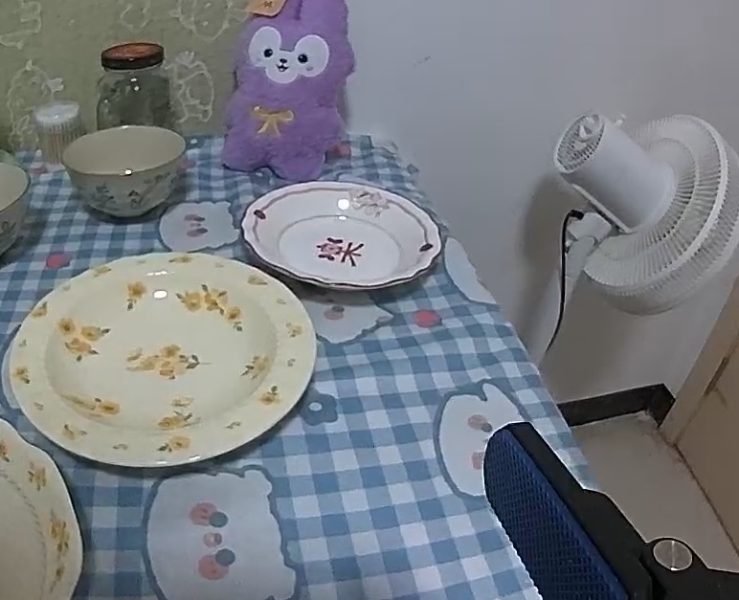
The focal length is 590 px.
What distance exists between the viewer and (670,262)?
2.198ft

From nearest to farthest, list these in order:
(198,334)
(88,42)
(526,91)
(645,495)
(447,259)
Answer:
1. (198,334)
2. (447,259)
3. (88,42)
4. (526,91)
5. (645,495)

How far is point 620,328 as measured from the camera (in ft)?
3.942

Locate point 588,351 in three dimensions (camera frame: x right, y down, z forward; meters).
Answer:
(0.480, 0.115, 1.220)

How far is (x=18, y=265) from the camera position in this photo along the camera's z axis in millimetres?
464

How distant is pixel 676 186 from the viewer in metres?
0.702

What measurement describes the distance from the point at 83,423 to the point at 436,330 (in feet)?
0.892

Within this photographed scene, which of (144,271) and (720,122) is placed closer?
(144,271)

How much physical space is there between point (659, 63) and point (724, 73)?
17.8cm

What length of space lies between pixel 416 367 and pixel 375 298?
0.295 feet

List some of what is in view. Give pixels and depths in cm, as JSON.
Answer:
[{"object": "round plate", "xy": [163, 354], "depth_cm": 39.7}, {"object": "scalloped plate", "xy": [14, 560], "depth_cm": 24.6}]

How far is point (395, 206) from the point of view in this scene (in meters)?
0.566

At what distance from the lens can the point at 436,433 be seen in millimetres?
383

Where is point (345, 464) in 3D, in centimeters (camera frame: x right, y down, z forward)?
(-1.2, 10.1, 35.3)

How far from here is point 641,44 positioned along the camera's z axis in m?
0.794

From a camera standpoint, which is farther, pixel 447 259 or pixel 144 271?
pixel 447 259

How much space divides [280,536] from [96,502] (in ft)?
0.354

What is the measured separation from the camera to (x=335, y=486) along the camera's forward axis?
1.114 ft
